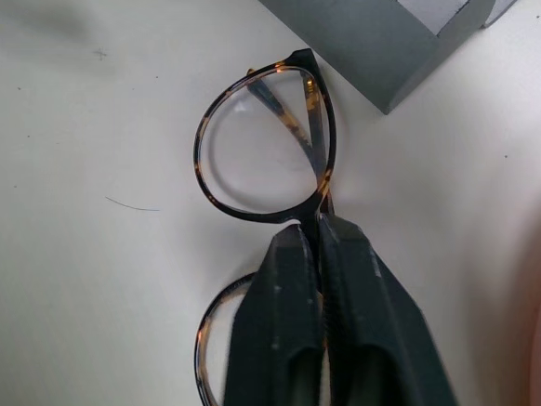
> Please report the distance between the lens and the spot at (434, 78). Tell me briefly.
It's about 137 mm away.
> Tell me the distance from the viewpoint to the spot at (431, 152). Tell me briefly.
About 129 mm.
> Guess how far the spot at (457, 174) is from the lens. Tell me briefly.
Maybe 127 mm.
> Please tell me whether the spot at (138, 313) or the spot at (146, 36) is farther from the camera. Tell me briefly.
The spot at (146, 36), I'd say.
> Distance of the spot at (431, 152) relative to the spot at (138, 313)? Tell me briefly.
Looks like 113 mm.
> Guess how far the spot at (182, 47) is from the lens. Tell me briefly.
Its depth is about 144 mm.
